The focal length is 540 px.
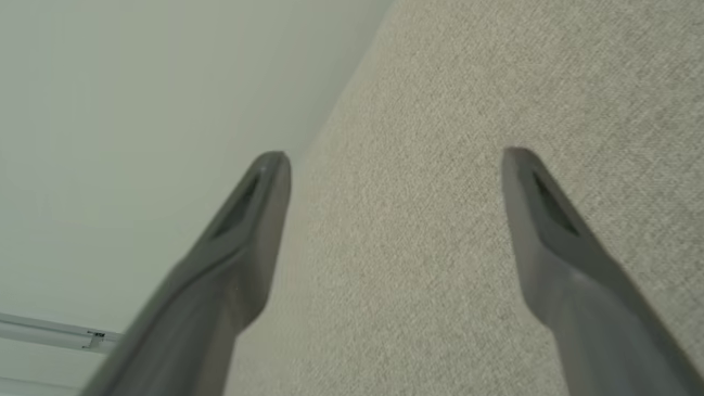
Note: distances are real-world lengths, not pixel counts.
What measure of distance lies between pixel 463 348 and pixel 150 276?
95.2 cm

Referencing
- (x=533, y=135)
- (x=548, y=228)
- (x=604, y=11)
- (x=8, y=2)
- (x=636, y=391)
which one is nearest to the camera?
(x=636, y=391)

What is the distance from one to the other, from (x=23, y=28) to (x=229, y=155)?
1.134 feet

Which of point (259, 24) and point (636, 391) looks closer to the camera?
point (636, 391)

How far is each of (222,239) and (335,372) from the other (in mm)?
258

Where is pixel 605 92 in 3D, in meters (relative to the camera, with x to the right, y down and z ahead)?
(0.092, -0.038, 0.186)

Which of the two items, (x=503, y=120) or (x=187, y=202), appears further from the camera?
(x=187, y=202)

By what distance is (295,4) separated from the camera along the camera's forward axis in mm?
730

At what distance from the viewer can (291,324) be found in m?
0.414

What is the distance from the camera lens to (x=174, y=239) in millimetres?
1020

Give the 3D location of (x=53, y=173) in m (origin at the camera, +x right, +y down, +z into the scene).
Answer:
(-0.481, -0.041, 0.884)

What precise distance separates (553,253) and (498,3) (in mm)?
214

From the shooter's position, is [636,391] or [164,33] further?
[164,33]

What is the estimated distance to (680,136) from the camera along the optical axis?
15.8cm

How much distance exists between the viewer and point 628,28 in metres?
0.182

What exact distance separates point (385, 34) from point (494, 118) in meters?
0.211

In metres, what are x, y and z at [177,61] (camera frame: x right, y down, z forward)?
(-0.255, -0.200, 0.774)

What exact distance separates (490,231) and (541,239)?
146mm

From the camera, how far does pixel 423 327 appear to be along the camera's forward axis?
0.256m

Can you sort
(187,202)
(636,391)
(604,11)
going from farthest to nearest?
(187,202) > (604,11) > (636,391)

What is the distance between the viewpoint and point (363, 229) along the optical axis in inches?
13.29

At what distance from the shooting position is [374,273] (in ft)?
1.016

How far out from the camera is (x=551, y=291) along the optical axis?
0.273ft
